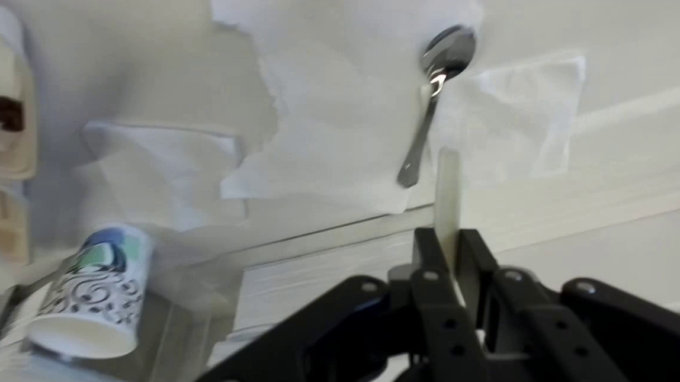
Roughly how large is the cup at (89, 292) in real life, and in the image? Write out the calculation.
True size ≈ 12.3 cm
Opposite edges: (78, 356), (100, 230)
Apparent size = √((100 − 78)² + (356 − 230)²) = 128 px
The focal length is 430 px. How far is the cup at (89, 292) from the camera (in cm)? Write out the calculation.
Depth = focal length × true size / apparent size = 430 × 12.3 / 128 = 41.3 cm
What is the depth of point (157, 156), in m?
0.378
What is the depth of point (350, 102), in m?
0.343
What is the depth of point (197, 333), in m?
0.594
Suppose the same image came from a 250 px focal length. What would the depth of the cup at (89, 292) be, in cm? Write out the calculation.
Depth = focal length × true size / apparent size = 250 × 12.3 / 128 = 24.0 cm
